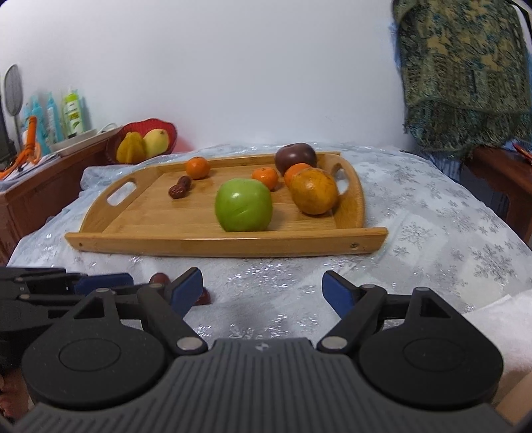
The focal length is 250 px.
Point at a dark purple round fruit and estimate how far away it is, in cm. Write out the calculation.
Pixel: (289, 155)
Endpoints: (274, 163), (315, 152)
Span in pixels = √((315 − 274)² + (163 − 152)²) = 42 px
True span ≈ 6.4 cm
Distance from the camera = focal length × true span ÷ span in pixels = 250 × 6.4 ÷ 42 = 38.1 cm
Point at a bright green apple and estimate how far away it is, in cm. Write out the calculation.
Pixel: (242, 205)
Endpoints: (215, 205), (272, 205)
Span in pixels = 272 − 215 = 57 px
True span ≈ 5.6 cm
Distance from the camera = focal length × true span ÷ span in pixels = 250 × 5.6 ÷ 57 = 24.6 cm
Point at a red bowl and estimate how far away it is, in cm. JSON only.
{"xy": [111, 155], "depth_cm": 59.1}
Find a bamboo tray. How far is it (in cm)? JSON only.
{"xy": [148, 223], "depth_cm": 29.9}
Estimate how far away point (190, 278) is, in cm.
11.6
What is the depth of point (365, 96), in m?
0.651
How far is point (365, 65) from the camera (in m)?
0.603
